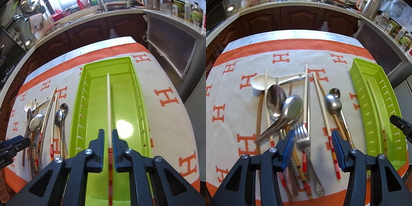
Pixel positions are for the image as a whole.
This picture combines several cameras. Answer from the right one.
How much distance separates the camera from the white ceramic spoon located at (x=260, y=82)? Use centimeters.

18.6 centimeters

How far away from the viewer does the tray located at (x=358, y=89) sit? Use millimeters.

216 millimeters

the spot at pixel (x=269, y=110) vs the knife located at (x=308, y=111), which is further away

the knife located at (x=308, y=111)

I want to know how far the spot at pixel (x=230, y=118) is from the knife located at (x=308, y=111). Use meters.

0.175 meters

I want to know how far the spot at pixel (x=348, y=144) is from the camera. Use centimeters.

8.1 centimeters

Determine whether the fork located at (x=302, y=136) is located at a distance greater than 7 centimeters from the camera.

yes

